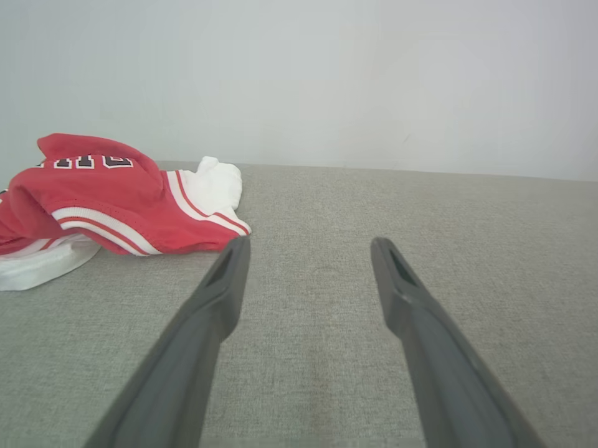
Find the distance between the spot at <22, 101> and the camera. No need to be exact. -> 56cm
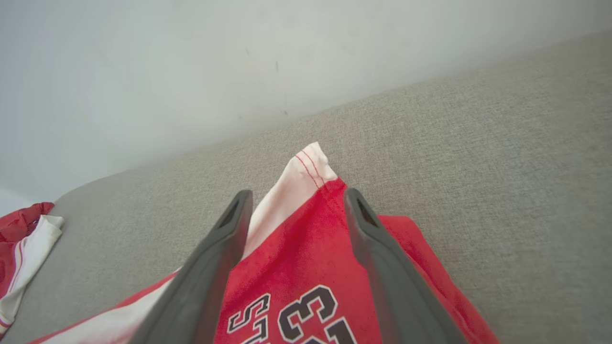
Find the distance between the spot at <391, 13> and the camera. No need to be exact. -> 31cm
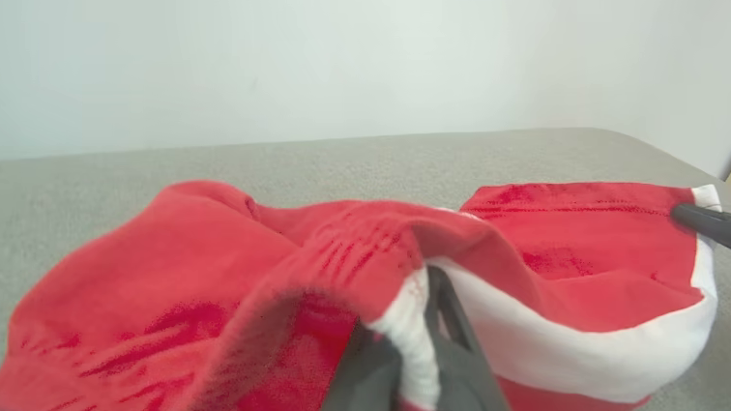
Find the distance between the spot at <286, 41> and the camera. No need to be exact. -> 59cm
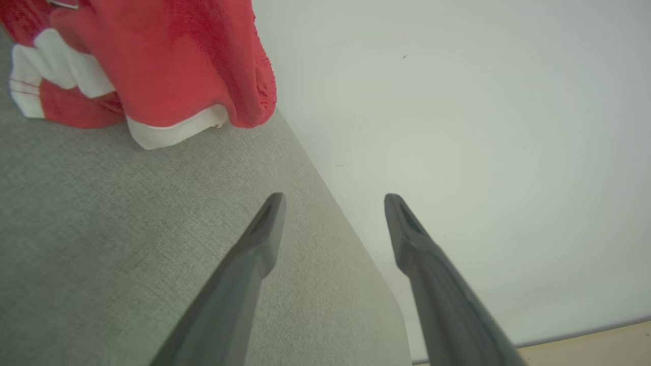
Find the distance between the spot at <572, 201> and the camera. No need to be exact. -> 71cm
